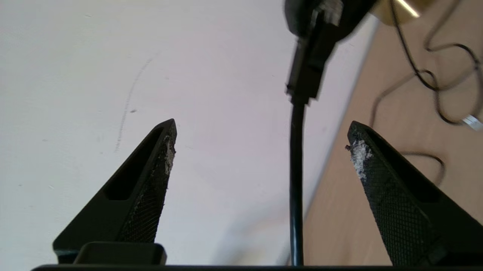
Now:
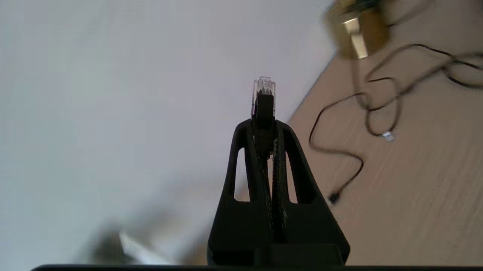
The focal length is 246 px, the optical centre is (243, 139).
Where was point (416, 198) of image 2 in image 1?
out of view
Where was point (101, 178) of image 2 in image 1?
[174, 238]
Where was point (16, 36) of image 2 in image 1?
[74, 151]
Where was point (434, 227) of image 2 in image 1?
out of view
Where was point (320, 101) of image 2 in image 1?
[373, 89]
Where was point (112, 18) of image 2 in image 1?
[136, 101]
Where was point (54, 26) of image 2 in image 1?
[95, 130]
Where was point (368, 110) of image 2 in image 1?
[436, 91]
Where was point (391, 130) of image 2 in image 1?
[475, 114]
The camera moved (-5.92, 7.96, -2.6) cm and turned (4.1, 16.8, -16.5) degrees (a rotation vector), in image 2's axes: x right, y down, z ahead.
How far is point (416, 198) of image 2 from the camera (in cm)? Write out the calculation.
Match in image 1: out of view, so can't triangulate
Estimated depth ≈ 33.2 cm
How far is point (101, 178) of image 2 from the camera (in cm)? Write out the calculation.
Match in image 1: (174, 238)
Lens distortion: small
Corrected for the turn = (174, 238) rotated by (-4.1, -16.8, 16.5) degrees = (48, 237)
Shift in y = 237 - 178 = 59 px
Pixels from centre = 237 - 139 = 98 px
Depth = (focal length × move down - pixels from centre × move ahead) / shift = (246 × 7.96 - 98 × (-2.6)) / 59 = (1958.16 - (-254.8)) / 59 = 2212.96 / 59 = 37.5 cm
